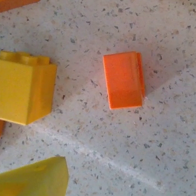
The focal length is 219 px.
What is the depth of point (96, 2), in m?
0.152
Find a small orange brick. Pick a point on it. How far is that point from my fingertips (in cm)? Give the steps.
Where the fingertips would meet: at (132, 167), depth ≈ 9.3 cm
Small orange brick: at (124, 80), depth ≈ 12.4 cm
Ahead = object depth - fingertip depth = 12.4 - 9.3 = 3.1 cm
Right of the fingertips ≈ -0.4 cm
Down from the fingertips ≈ -3.8 cm
Straight-line distance = √(ahead² + right² + down²) = √(3.1² + (-0.4)² + (-3.8)²) = 4.9 cm
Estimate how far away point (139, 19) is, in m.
0.149
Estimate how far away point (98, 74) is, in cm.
15.8
